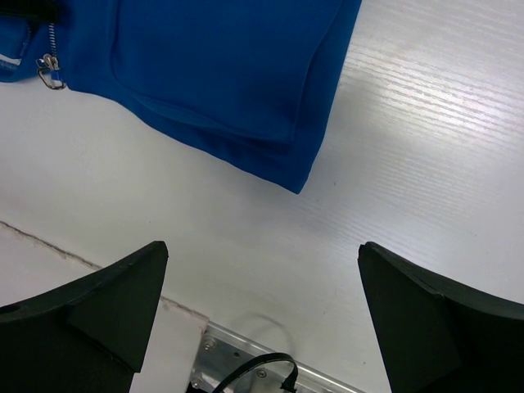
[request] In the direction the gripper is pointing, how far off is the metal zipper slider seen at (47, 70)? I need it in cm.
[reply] 19.6
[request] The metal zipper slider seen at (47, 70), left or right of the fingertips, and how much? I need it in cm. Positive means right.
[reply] -19.3
